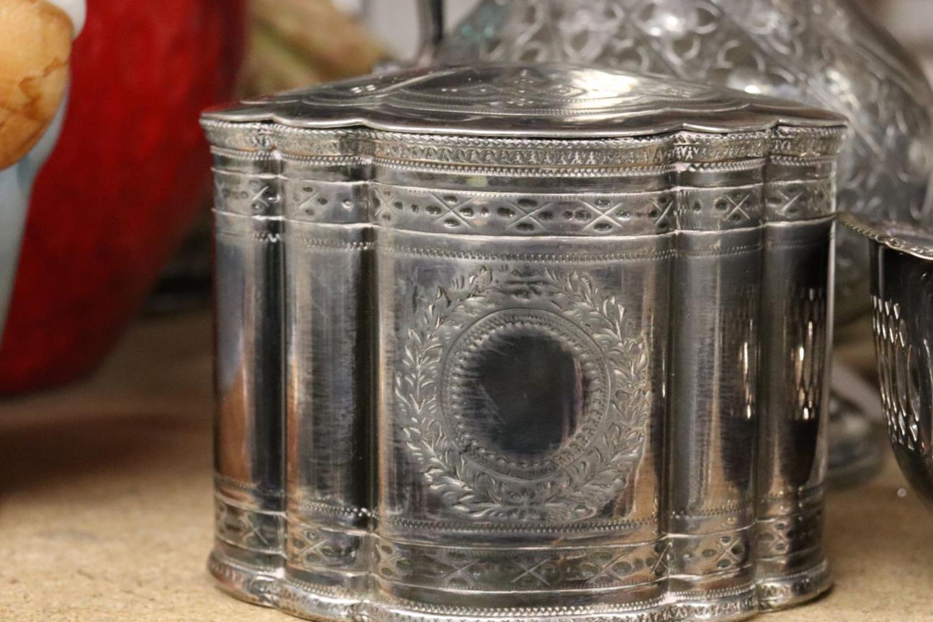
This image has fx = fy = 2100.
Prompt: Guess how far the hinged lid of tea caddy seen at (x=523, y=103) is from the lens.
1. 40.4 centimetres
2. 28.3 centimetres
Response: 1.

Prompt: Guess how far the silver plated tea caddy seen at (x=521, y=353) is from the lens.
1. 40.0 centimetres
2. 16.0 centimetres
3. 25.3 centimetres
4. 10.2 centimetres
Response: 1.

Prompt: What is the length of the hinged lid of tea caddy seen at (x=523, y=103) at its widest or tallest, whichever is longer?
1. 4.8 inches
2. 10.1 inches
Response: 1.

